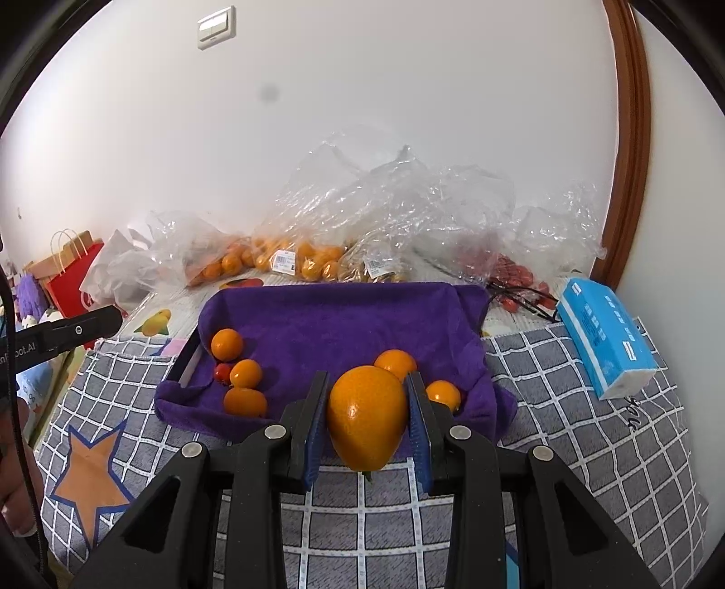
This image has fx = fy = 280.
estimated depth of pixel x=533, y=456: 6.2 centimeters
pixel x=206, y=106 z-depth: 36.4 centimeters
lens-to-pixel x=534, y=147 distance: 36.4 centimeters
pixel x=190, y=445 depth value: 6.4 centimeters
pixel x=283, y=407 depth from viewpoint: 25.4 centimeters
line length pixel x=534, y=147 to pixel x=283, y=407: 54.4 centimeters
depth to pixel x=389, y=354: 25.5 centimeters
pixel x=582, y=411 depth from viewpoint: 20.8 centimeters
